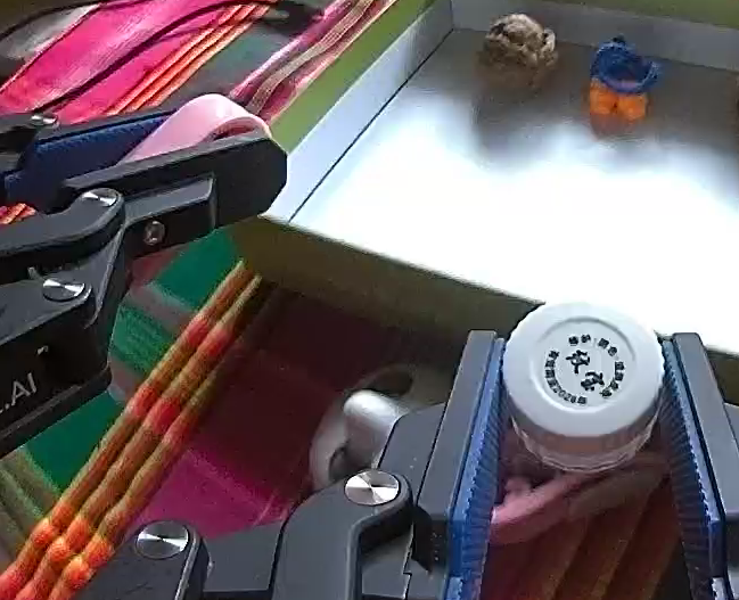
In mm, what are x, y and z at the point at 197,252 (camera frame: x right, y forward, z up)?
(-62, 246, 15)

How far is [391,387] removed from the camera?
172mm

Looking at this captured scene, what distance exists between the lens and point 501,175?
0.224 meters

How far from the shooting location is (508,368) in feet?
0.367

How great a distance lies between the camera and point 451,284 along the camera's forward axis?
0.524ft

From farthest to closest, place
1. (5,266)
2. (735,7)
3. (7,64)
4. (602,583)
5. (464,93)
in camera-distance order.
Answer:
1. (7,64)
2. (464,93)
3. (735,7)
4. (602,583)
5. (5,266)

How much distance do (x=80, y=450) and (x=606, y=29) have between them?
0.240 m

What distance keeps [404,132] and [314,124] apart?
0.120 ft

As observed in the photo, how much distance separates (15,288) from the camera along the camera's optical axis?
100mm

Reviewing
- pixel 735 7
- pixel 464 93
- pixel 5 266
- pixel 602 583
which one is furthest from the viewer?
pixel 464 93

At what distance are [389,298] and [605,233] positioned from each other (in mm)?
69

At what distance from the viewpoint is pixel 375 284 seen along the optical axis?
0.592 feet

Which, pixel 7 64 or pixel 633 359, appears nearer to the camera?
pixel 633 359

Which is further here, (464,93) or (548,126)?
(464,93)

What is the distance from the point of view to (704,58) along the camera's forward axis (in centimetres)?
22.5

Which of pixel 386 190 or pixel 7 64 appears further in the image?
pixel 7 64

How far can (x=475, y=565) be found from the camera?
84 millimetres

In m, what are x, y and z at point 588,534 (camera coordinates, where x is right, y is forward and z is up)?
(0.047, 0.152, -0.056)

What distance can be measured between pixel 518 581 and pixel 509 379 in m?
0.067

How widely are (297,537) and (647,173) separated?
174 millimetres

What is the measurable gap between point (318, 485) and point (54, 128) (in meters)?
0.101

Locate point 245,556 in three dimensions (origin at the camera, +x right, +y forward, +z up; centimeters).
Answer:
(-1.7, 8.4, -3.2)

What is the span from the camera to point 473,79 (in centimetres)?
25.8
